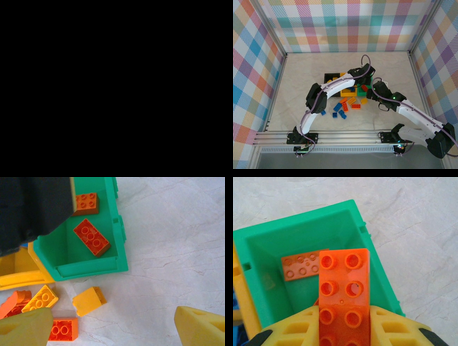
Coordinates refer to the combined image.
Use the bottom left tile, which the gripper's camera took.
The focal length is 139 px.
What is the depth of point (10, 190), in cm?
6.2
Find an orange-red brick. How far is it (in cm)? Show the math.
Pixel: (92, 236)
Edge pixels: (79, 224), (104, 252)
Span in the image = √((104 - 79)² + (252 - 224)²) = 38 px
Real span ≈ 6.7 cm
Distance from the camera = focal length × real span / span in the image = 139 × 6.7 / 38 = 24.5 cm
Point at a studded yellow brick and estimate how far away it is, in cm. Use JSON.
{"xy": [40, 298], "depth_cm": 24.0}
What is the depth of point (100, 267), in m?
0.202
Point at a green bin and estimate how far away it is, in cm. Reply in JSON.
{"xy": [88, 270], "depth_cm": 20.6}
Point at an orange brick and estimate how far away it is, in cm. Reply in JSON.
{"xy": [63, 330], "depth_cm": 22.0}
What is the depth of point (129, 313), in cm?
22.0
